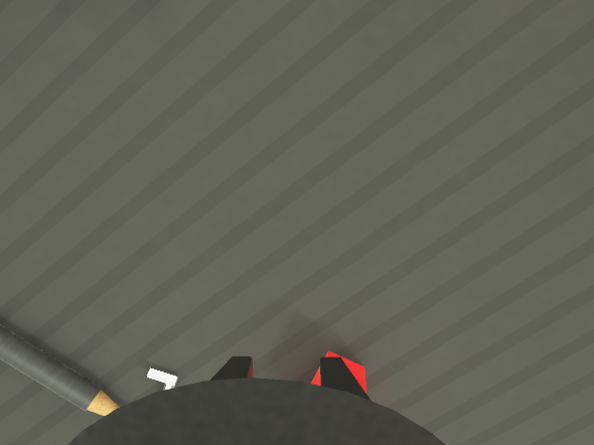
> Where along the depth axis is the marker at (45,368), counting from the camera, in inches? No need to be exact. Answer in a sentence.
The marker at (45,368) sits about 11 inches away.
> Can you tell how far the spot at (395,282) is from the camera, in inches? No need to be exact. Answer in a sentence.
It's roughly 10 inches from the lens.
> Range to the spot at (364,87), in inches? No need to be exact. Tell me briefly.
Somewhere near 9 inches.
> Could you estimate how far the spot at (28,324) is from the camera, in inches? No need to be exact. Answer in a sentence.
It's 12 inches away.
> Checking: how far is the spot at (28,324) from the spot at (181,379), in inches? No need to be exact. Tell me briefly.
Looks like 4 inches.
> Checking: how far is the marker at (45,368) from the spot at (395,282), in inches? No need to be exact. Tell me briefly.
Around 8 inches, point to point.
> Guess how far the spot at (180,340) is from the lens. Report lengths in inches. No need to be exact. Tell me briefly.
Roughly 11 inches.
